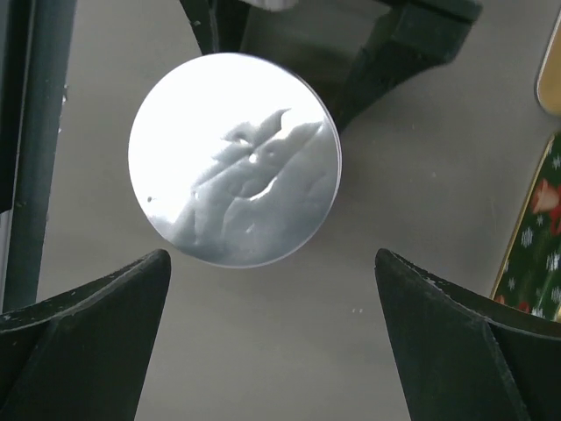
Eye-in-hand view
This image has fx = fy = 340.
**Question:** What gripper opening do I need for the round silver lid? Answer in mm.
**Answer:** Approximately 82 millimeters

